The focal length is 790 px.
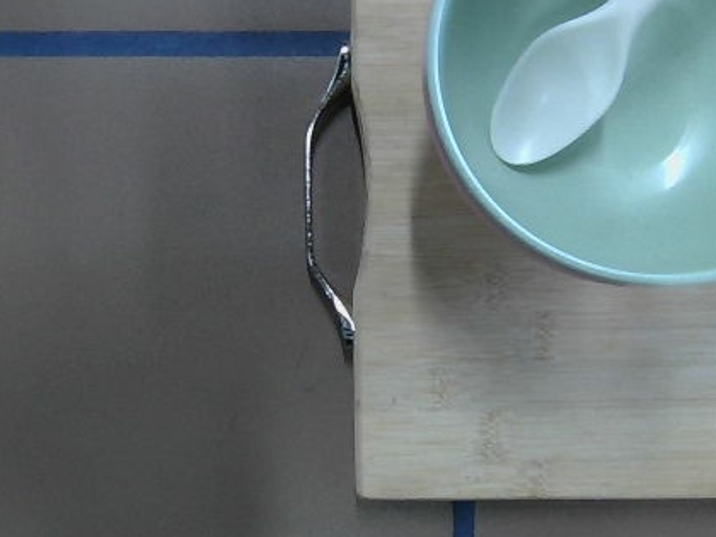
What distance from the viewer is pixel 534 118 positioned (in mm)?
274

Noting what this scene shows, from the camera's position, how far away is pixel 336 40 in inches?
12.60

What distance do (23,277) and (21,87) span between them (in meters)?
0.076

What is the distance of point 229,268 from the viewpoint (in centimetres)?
31.8

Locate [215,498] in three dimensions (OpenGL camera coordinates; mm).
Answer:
(-58, -94, -315)

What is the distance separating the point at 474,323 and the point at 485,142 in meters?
0.070

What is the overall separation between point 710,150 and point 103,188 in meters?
0.228

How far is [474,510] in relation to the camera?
1.033 feet

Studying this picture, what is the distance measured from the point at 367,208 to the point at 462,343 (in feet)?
0.208

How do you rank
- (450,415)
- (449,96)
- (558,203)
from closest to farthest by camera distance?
1. (449,96)
2. (558,203)
3. (450,415)

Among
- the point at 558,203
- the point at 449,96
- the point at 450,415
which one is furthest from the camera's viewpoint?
the point at 450,415

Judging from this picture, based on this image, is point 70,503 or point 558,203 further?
point 70,503

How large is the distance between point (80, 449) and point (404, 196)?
16.6cm

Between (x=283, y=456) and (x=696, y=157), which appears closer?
(x=696, y=157)

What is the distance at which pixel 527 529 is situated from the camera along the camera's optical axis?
0.315 m

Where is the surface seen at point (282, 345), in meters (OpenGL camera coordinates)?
(-0.031, -0.031, -0.317)

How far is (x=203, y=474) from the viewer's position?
0.316 m

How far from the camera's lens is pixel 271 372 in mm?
317

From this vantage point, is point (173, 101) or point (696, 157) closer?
point (696, 157)

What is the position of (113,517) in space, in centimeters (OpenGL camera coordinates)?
(-10.0, -10.2, -31.5)

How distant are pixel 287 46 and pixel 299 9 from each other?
0.051 feet

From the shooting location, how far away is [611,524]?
0.315 meters

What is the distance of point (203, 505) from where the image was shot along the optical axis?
31.5cm
